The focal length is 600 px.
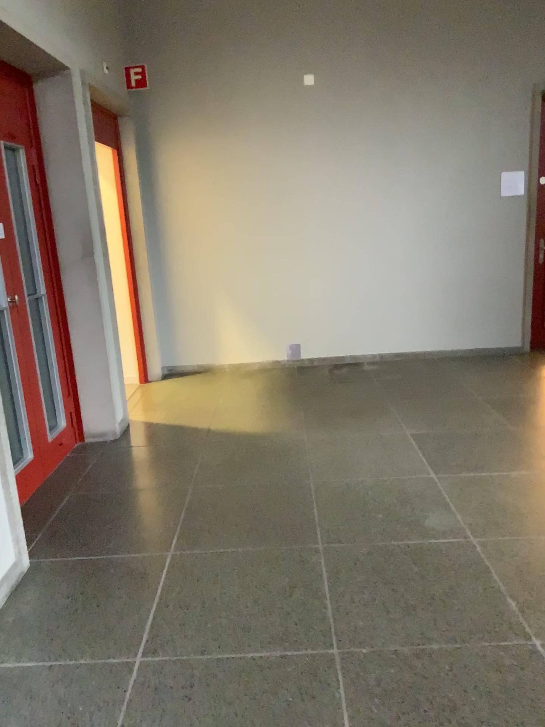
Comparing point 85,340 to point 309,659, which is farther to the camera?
point 85,340

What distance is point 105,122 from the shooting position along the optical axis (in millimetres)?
4832

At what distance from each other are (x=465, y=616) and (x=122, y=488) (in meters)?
1.98

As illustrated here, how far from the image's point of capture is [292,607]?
230cm

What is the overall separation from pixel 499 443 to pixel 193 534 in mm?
1996

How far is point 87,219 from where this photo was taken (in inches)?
157

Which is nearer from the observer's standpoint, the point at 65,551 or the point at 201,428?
the point at 65,551

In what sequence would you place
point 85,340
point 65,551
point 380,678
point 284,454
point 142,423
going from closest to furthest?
1. point 380,678
2. point 65,551
3. point 284,454
4. point 85,340
5. point 142,423

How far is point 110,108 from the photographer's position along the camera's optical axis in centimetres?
488

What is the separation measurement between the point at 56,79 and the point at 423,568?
341 cm

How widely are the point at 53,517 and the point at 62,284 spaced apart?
156cm

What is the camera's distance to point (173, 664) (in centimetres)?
204

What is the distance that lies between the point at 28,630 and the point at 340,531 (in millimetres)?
1379

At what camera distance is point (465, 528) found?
2779 millimetres

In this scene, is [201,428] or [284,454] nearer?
[284,454]

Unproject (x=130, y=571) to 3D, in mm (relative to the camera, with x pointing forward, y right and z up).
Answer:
(2602, -610, -933)

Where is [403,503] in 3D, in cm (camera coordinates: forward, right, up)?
(306, 67, -75)

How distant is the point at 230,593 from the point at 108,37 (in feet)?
14.0

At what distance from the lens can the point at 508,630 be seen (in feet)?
6.95

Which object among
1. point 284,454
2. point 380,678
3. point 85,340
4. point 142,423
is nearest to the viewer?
point 380,678

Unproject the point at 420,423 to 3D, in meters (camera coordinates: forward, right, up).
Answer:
(4.15, 1.03, -0.47)

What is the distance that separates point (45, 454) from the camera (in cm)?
361

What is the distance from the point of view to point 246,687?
1927mm
